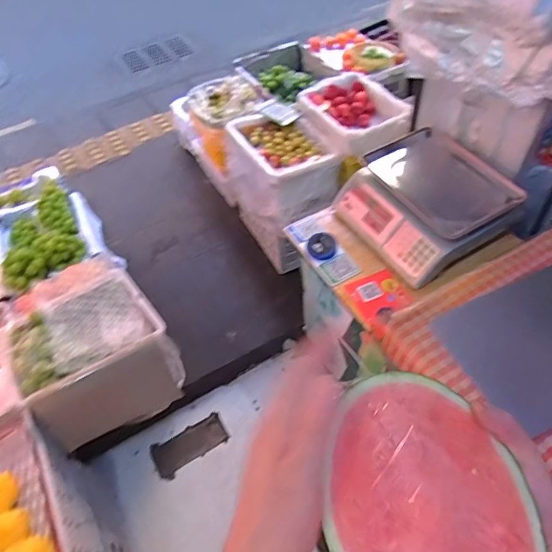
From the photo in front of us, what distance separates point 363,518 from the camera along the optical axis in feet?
0.94

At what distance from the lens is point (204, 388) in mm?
1624

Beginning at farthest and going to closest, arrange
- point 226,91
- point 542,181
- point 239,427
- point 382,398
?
point 226,91
point 239,427
point 542,181
point 382,398

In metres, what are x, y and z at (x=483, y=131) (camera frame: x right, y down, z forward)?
(0.507, -0.353, 1.113)

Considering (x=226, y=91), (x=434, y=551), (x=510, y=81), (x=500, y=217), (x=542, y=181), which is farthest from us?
(x=226, y=91)

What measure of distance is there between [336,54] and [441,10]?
1.35 meters

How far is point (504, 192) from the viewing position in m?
1.04

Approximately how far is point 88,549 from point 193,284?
102.3 cm

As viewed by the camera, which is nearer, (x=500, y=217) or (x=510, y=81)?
(x=510, y=81)

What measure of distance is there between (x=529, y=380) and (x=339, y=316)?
49.7 centimetres

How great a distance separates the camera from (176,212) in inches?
87.73

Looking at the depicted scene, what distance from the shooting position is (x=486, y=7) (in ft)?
2.64

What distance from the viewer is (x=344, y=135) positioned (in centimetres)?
156.9

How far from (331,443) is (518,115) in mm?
1017

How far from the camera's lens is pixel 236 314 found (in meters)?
1.69

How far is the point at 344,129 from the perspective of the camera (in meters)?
1.56

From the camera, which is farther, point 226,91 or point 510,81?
point 226,91

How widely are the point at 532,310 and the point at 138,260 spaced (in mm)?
1604

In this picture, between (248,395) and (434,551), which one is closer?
(434,551)

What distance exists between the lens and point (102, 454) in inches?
58.47

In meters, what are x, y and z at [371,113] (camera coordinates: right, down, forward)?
(0.362, -0.614, 1.715)

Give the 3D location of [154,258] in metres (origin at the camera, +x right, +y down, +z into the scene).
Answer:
(-0.548, -0.077, 2.048)

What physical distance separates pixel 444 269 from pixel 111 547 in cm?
108.6
